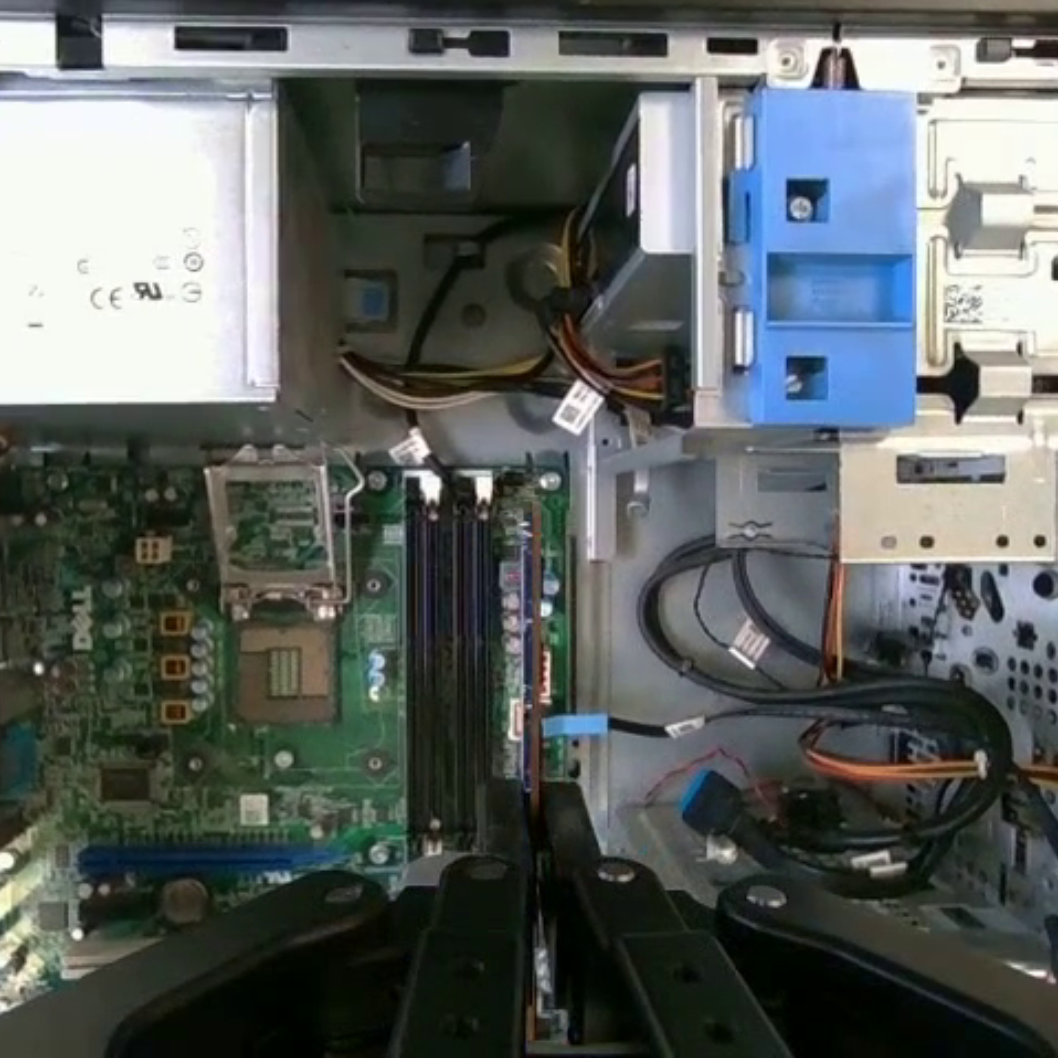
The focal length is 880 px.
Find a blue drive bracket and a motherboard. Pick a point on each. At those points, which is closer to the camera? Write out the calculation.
Blue drive bracket: at (820, 213), depth ≈ 21.4 cm
Motherboard: at (286, 661), depth ≈ 36.2 cm
Depths: 21.4 < 36.2
Closer: blue drive bracket
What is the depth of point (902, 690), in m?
0.33
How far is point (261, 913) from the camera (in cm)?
10.2
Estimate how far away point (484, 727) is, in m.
0.36
